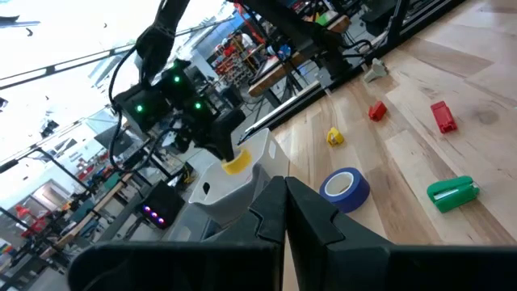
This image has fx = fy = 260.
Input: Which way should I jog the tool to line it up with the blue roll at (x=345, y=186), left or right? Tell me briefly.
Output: For alignment with the blue roll at (x=345, y=186), the direction of travel is right.
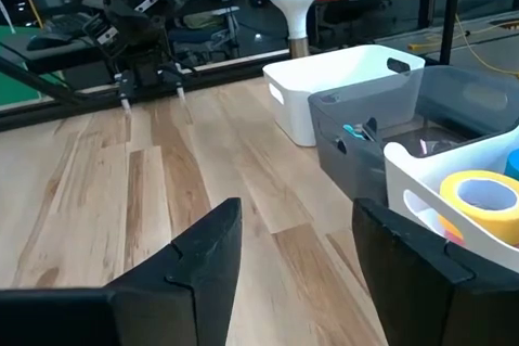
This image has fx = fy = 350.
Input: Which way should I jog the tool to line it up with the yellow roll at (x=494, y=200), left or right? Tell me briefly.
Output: For alignment with the yellow roll at (x=494, y=200), the direction of travel is right.
